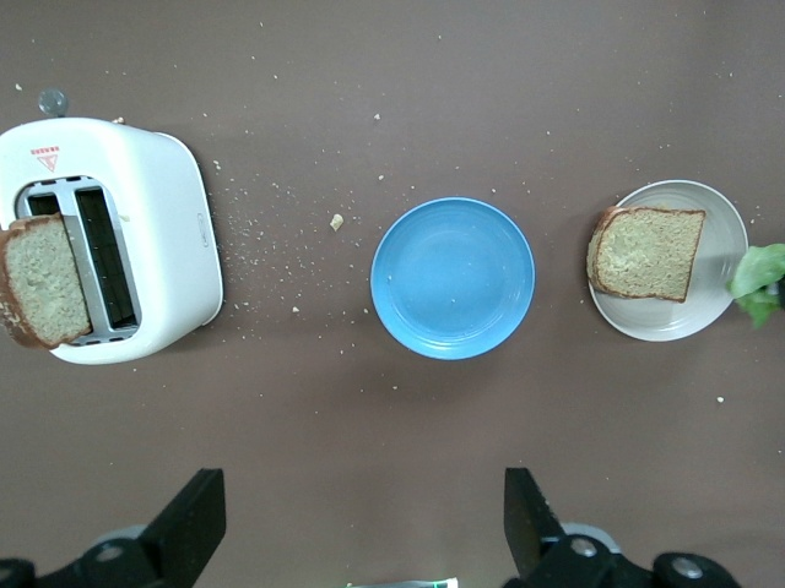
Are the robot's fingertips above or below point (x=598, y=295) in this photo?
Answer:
Below
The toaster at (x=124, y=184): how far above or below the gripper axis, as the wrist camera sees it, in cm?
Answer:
up: 14.0
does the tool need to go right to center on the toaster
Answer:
No
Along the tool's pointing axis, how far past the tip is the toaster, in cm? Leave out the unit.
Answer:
25.8
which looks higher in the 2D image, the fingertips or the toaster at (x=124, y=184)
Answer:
The toaster at (x=124, y=184)
